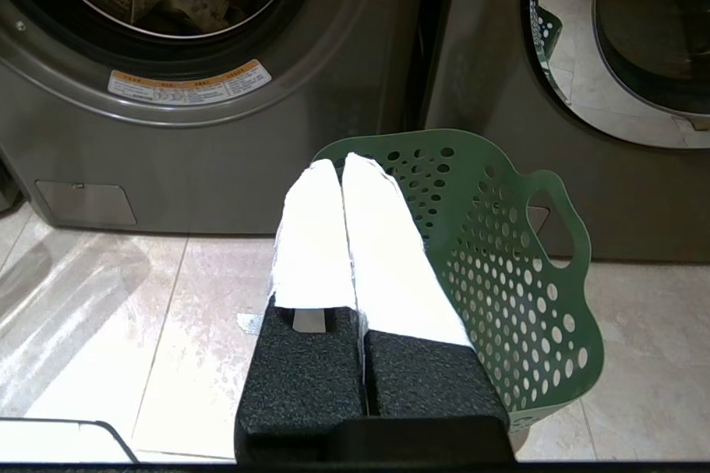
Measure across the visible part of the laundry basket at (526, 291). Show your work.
Actual size ~ 38.3 cm
Endpoints: (413, 133), (593, 385)
Size in the image = sqrt((593 - 413)**2 + (385 - 133)**2) = 310 px
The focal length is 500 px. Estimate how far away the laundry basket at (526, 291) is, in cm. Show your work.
Distance = focal length * actual size / size in the image = 500 * 38.3 / 310 = 61.8 cm
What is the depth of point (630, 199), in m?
0.81
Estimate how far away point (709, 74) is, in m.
0.64
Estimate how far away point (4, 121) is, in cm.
79.1
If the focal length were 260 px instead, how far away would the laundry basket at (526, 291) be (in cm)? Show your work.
Distance = focal length * actual size / size in the image = 260 * 38.3 / 310 = 32.1 cm
